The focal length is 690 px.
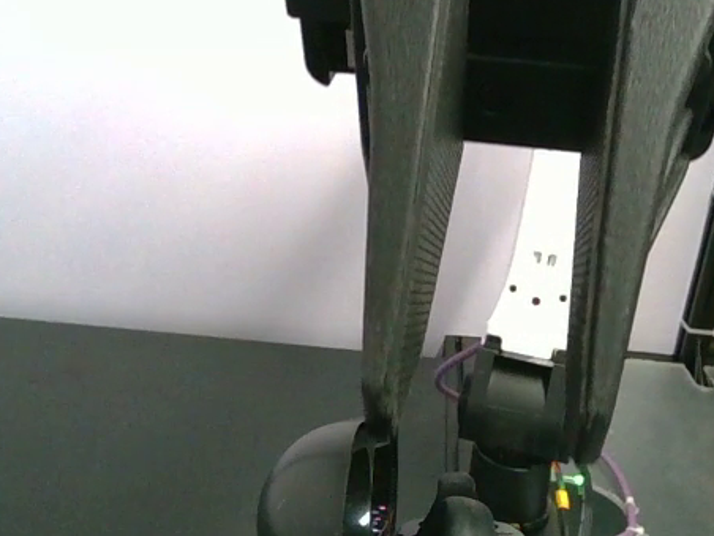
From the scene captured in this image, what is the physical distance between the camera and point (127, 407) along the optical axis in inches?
25.89

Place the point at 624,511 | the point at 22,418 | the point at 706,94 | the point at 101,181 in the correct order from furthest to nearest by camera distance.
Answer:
the point at 101,181
the point at 22,418
the point at 624,511
the point at 706,94

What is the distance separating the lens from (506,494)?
0.473 m

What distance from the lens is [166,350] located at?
0.764 metres

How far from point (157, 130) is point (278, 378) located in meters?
0.299

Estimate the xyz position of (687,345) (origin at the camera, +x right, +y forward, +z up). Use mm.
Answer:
(395, 775, -93)

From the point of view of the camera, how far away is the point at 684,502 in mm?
546

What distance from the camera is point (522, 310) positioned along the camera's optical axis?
0.452 m

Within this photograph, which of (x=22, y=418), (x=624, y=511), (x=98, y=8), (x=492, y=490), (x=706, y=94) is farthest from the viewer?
(x=98, y=8)

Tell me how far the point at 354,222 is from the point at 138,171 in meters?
0.242

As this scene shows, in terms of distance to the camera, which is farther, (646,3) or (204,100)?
(204,100)

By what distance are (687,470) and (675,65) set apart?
0.606 m

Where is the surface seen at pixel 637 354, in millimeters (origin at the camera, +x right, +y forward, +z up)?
(341, 798, -106)

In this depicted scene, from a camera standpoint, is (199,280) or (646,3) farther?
(199,280)

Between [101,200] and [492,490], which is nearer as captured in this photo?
[492,490]

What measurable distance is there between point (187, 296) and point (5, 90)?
0.286 m

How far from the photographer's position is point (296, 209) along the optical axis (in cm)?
78.4

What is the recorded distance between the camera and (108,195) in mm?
804

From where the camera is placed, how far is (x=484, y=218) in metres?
0.763

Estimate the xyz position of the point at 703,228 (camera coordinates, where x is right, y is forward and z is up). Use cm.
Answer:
(39.7, 74.0, 4.5)

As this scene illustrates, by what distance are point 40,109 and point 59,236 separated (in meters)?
0.140

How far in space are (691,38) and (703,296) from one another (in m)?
0.764

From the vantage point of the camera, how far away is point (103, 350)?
758mm
